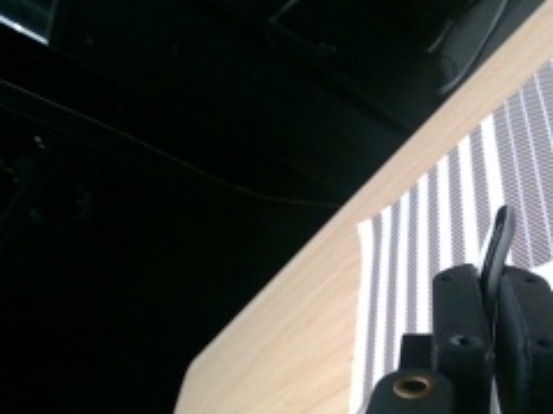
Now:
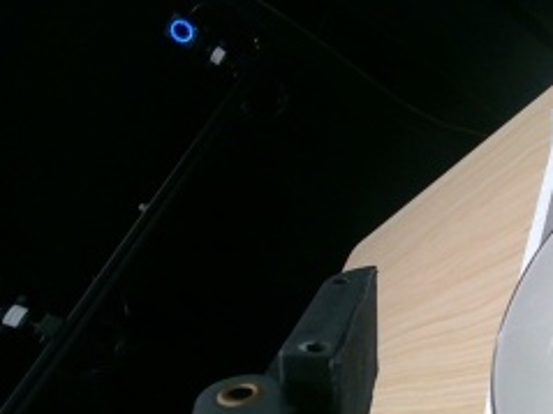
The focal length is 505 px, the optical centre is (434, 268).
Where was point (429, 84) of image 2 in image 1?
[251, 162]
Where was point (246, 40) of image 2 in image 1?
[23, 140]
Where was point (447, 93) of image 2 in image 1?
[272, 169]
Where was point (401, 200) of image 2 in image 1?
[243, 283]
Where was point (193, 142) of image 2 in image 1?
out of view
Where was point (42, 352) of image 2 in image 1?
out of view
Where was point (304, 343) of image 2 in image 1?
on the gripper
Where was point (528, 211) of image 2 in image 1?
[350, 337]
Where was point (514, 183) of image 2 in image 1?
[334, 302]
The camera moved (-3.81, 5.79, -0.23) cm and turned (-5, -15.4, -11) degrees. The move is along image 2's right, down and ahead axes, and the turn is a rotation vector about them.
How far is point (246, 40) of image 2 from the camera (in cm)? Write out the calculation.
Match in image 1: (23, 140)
Lens distortion: small
Corrected for the turn = (23, 140) rotated by (5, 15.4, 11) degrees = (233, 60)
Shift in y = 60 - 40 = 20 px
Pixels from centre = 60 - 268 = -208 px
Depth = (focal length × move down - pixels from centre × move ahead) / shift = (505 × 5.79 - (-208) × (-0.23)) / 20 = (2923.95 - 47.84) / 20 = 2876.11 / 20 = 143.8 cm
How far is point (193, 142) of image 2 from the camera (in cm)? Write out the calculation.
Match in image 1: out of view, so can't triangulate
Depth by eye ≈ 128.9 cm
